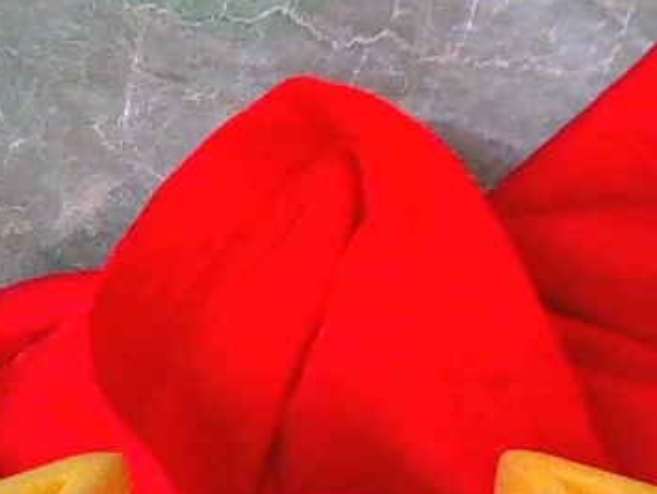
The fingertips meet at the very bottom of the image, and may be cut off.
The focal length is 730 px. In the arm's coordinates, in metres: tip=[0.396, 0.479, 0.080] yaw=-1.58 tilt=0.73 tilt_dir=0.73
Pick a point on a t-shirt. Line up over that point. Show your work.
T-shirt: pixel (320, 331)
Going straight down, the gripper lands at: (404, 438)
Error right in the picture ~ -0.016 m
Error up in the picture ~ 0.016 m
Picture right, in the arm's axes = (cos(yaw), sin(yaw)) = (cos(-1.58), sin(-1.58)) = (-0.009, -1.000)
Picture up, in the arm's axes = (-sin(yaw), cos(yaw)) = (1.000, -0.009)
Move = error right * picture right + error up * picture up = -0.016 * (-0.009, -1.000) + 0.016 * (1.000, -0.009) = (0.016, 0.016) m
Target = tip + move = (0.396, 0.479) + (0.016, 0.016) = (0.412, 0.495) m
Distance to move = sqrt(0.016**2 + 0.016**2) = 0.023 m
Lined up before moving (within 0.02 m)? 0.023 >= 0.02, so no
